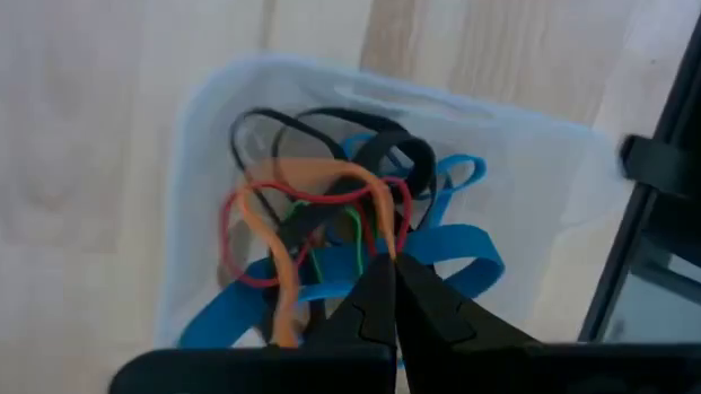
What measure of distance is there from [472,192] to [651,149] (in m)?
0.11

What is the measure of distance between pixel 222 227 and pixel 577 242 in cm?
20.5

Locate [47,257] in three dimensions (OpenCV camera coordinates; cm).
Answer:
(-13.7, 2.8, 16.5)

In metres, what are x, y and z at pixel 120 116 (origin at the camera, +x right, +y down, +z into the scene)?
(-0.100, -0.035, 0.159)

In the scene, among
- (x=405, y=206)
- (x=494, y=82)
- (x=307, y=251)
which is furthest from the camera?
(x=494, y=82)

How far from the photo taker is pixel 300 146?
177 mm

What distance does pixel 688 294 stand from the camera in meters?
0.25

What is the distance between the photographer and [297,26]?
165 mm

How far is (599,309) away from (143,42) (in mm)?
298

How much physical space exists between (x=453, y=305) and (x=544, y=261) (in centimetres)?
17.7

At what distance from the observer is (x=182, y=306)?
18.1cm

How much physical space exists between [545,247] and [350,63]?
156 mm

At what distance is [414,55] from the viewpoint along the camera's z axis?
0.18 meters

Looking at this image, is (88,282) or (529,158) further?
(529,158)

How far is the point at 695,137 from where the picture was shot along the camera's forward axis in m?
0.22

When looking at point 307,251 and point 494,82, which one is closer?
point 307,251

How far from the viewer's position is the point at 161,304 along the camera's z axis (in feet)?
0.59

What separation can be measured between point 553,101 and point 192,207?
19.5cm

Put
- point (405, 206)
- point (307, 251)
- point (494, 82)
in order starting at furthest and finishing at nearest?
point (494, 82) → point (405, 206) → point (307, 251)

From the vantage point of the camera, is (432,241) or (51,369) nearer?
(432,241)

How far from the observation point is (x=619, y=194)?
0.22 m

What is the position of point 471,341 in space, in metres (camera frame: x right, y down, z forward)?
(0.019, 0.023, 0.058)

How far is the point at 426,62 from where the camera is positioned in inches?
7.08
